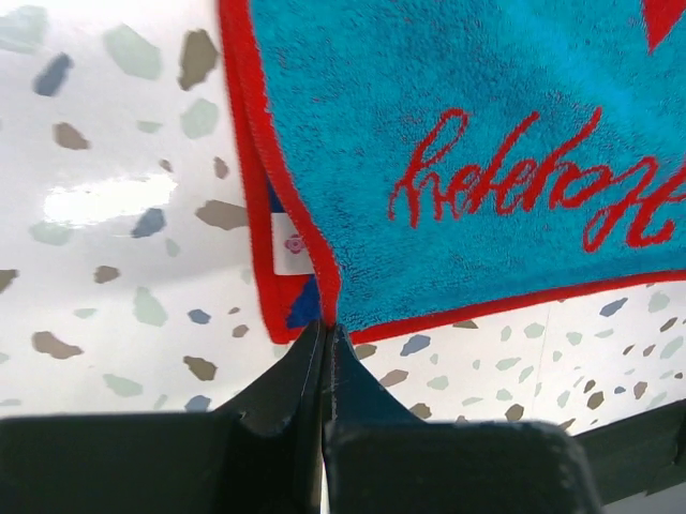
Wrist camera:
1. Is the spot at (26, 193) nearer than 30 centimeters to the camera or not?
Yes.
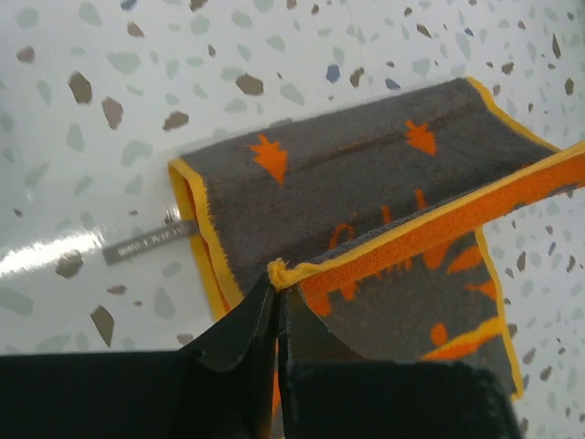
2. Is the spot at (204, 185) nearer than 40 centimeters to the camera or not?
Yes.
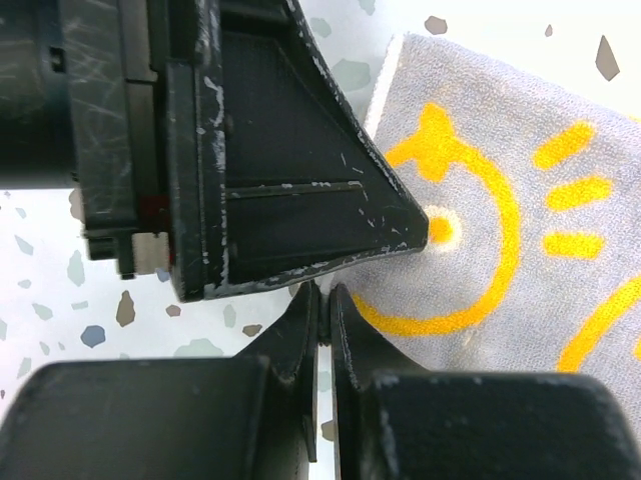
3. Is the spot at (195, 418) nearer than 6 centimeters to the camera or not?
Yes.
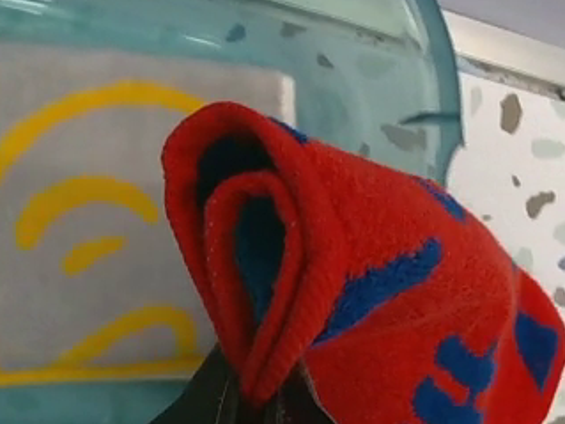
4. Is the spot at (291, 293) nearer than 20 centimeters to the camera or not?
Yes.
